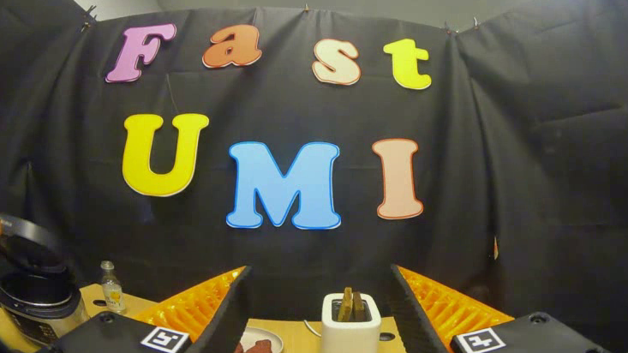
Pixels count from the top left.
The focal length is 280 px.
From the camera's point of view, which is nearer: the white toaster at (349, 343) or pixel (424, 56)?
The white toaster at (349, 343) is closest.

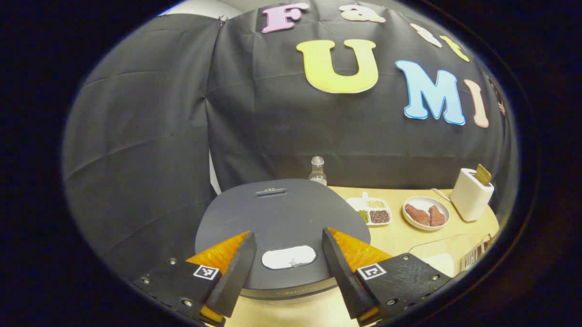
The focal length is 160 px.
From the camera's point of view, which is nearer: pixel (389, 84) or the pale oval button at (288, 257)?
The pale oval button at (288, 257) is closest.

